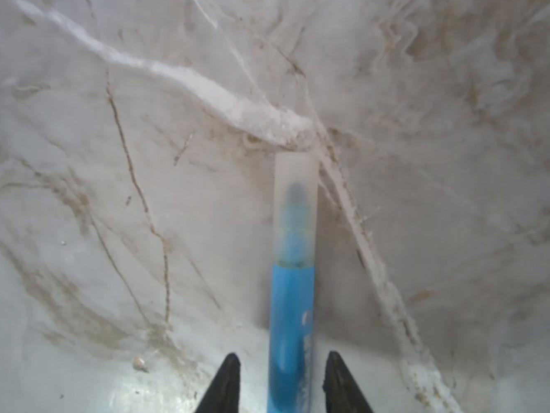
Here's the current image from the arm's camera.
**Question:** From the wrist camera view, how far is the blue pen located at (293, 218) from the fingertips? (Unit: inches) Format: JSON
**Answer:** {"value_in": 1.9}

